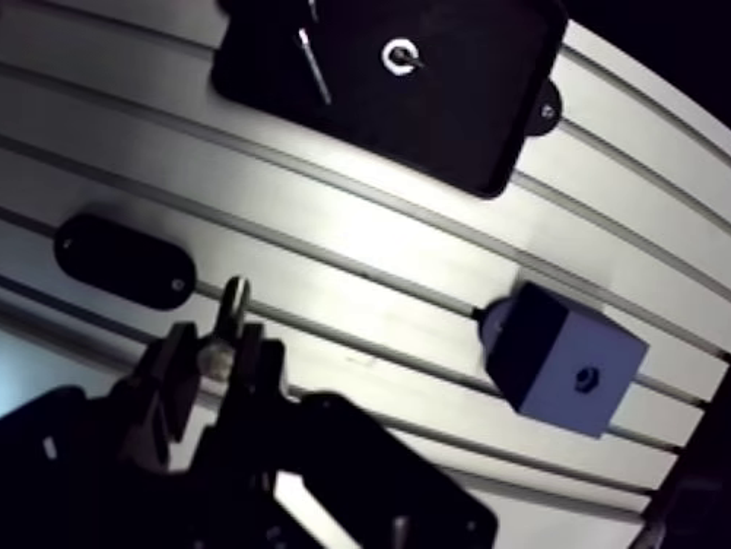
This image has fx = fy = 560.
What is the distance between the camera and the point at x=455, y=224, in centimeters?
38.4 centimeters
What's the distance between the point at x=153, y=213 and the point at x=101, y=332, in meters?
0.096 meters
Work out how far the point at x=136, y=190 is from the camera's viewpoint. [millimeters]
351 millimeters
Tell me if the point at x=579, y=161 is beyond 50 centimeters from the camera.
no
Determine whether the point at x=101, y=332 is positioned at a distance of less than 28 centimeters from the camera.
no
